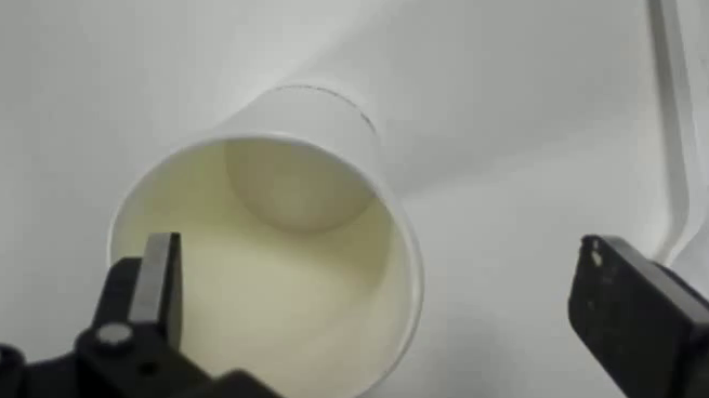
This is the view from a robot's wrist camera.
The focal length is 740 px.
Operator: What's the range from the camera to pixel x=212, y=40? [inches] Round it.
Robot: 10 inches.
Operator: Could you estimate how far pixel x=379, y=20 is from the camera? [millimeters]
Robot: 238 millimeters.
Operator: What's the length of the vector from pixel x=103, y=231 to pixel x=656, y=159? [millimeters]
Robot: 192 millimeters.
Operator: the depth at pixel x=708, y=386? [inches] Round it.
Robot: 4 inches.
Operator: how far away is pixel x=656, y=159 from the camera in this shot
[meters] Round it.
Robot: 0.25 meters.
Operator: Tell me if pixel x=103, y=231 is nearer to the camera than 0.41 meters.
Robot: Yes.
